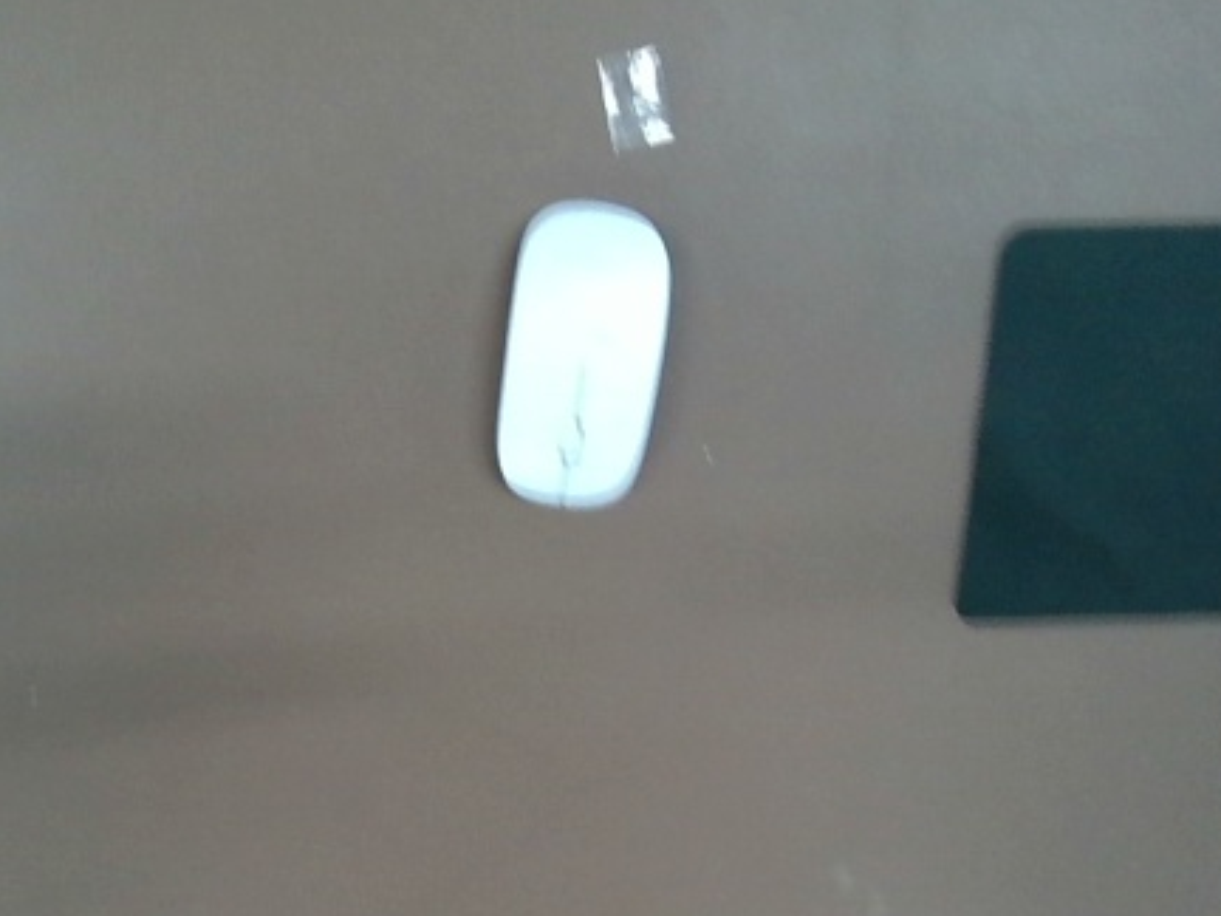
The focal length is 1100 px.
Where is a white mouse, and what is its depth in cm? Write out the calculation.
Position in the image: (592, 289)
Edges: (563, 507), (604, 205)
Apparent size = √((604 − 563)² + (507 − 205)²) = 305 px
Real size ≈ 11.5 cm
Depth = focal length × real size ÷ apparent size = 1100 × 11.5 ÷ 305 = 41.5 cm
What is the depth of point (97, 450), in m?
0.442
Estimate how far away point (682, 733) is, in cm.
48.6
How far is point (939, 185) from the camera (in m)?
0.412
